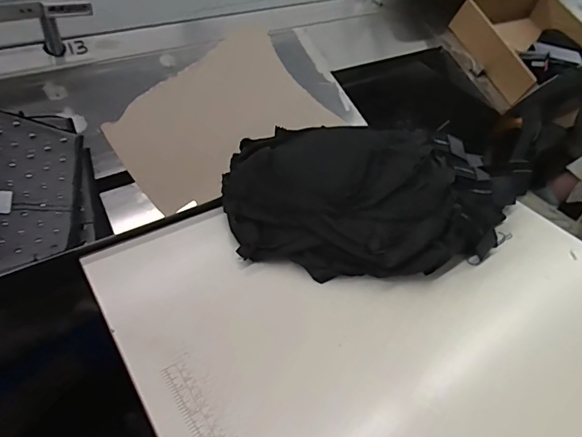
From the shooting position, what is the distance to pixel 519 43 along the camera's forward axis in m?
1.291

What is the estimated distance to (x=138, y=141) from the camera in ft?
2.363

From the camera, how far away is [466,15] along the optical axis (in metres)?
1.111

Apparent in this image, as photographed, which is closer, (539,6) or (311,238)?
(311,238)

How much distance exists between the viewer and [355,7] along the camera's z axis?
1085mm

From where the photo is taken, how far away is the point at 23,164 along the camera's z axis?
58.8 centimetres

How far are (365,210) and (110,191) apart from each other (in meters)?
0.377

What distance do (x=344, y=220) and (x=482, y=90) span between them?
79.0 cm

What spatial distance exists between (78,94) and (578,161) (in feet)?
4.430

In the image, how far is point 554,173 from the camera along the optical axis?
1478mm

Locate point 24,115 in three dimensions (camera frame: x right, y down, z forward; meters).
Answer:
(-0.372, -0.144, 0.625)

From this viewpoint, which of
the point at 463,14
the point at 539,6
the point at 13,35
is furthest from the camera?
the point at 539,6

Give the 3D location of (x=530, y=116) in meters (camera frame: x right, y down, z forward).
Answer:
(0.700, -0.298, 1.310)

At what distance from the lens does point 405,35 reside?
1160 mm

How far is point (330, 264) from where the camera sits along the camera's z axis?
49.8 cm

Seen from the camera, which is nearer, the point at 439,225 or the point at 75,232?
the point at 439,225

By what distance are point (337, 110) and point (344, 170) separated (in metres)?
0.393

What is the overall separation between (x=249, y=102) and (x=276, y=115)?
0.186ft

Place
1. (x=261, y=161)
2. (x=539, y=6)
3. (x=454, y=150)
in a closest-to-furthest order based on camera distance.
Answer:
(x=261, y=161), (x=454, y=150), (x=539, y=6)

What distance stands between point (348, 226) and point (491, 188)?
19.4 centimetres

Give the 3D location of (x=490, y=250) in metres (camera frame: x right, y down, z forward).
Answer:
(0.246, 0.040, 0.552)

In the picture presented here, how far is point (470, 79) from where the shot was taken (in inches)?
43.35

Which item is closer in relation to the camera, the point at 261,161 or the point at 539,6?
the point at 261,161
